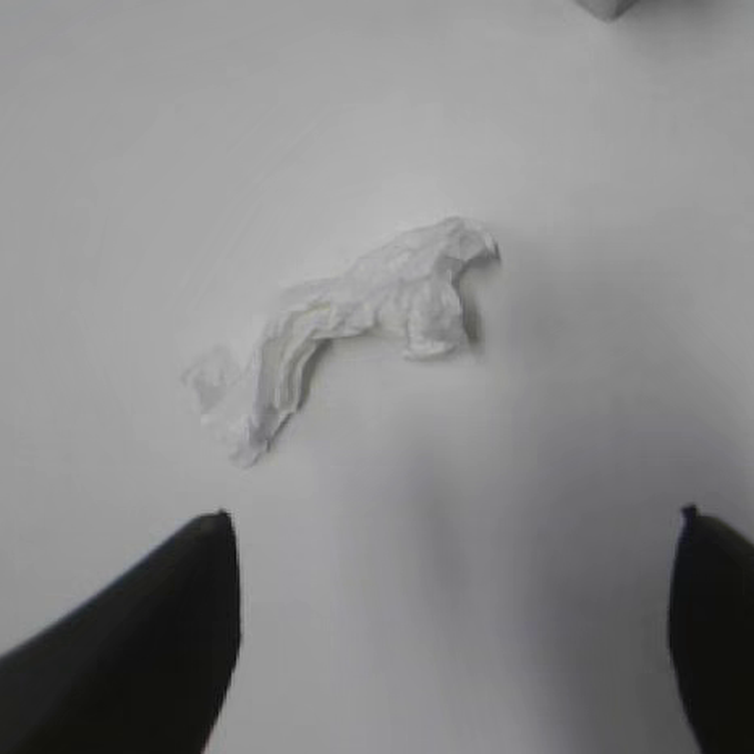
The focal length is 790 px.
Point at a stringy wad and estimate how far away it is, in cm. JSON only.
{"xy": [345, 332], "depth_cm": 25.0}
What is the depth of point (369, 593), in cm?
26.1
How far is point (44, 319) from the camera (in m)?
0.268
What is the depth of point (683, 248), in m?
0.249
